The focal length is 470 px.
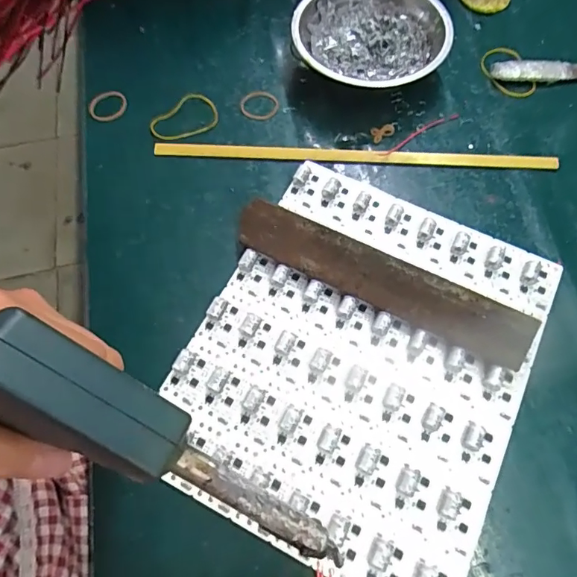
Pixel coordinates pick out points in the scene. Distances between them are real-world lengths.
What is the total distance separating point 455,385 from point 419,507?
0.074 metres

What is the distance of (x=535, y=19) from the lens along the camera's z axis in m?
0.406

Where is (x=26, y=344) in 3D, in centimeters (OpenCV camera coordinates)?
(-9.0, 1.9, 17.0)

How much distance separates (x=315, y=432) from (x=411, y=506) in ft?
0.223

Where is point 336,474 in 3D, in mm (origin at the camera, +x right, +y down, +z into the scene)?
(29, 108, 281)

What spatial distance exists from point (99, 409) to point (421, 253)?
0.236 meters

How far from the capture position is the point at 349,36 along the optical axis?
0.405m

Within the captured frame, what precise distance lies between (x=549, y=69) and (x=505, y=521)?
35.3 cm

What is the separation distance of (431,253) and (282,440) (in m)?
0.162

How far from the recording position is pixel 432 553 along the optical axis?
264mm

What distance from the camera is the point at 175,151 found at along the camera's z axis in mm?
375

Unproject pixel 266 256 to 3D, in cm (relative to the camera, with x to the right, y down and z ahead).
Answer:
(-1.5, -2.3, 33.1)

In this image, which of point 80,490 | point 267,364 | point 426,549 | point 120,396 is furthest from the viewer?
point 80,490

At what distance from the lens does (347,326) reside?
0.314 meters

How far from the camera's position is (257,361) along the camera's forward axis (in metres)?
0.308

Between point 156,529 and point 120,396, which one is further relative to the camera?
point 156,529

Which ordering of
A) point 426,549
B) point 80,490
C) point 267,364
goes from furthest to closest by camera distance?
point 80,490
point 267,364
point 426,549

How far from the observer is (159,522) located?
0.278 metres

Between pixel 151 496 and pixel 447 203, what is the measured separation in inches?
10.88

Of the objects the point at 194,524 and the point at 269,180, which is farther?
the point at 269,180

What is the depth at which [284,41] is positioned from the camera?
414 mm

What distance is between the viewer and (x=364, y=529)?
0.269 metres
